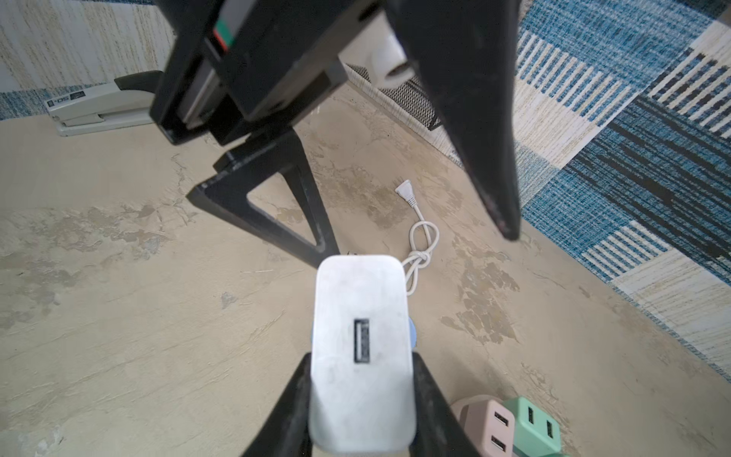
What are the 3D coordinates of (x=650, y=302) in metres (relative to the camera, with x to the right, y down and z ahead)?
(0.555, 0.136, 0.493)

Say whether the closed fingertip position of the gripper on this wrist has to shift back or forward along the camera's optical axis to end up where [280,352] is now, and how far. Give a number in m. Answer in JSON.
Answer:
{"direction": "forward", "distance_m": 0.176}

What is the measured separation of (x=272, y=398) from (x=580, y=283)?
1.793 ft

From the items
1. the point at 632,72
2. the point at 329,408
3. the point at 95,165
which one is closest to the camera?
the point at 329,408

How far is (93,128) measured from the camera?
0.363 meters

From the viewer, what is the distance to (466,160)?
7.1 centimetres

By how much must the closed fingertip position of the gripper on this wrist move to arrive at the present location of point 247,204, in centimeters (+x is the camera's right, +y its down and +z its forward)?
(-5.7, -6.1, 3.1)

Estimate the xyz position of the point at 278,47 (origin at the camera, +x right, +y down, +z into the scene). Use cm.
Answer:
(-2.3, -4.7, 7.2)

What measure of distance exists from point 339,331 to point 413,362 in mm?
30

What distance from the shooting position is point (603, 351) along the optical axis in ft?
1.306

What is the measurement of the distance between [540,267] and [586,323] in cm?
10.3

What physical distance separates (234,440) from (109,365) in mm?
127

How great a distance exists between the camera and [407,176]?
0.518 m

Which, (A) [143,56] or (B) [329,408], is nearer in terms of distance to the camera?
(B) [329,408]

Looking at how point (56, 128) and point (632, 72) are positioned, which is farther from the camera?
point (632, 72)

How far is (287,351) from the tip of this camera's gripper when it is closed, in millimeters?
209

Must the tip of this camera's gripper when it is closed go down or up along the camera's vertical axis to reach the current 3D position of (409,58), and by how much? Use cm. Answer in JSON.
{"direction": "up", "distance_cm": 8.8}

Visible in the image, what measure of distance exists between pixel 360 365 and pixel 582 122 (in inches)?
22.64

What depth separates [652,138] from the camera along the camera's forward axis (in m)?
0.405

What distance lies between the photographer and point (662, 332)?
46.2 centimetres

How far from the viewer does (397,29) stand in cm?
5.8

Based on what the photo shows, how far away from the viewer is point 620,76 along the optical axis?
399mm

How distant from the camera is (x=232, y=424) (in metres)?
0.228

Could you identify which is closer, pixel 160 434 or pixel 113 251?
pixel 160 434

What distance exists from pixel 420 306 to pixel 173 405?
28.1 centimetres

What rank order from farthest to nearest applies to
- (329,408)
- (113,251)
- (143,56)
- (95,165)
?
1. (143,56)
2. (95,165)
3. (113,251)
4. (329,408)

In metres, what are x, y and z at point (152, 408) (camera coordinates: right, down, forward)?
(-0.178, 0.145, 0.219)
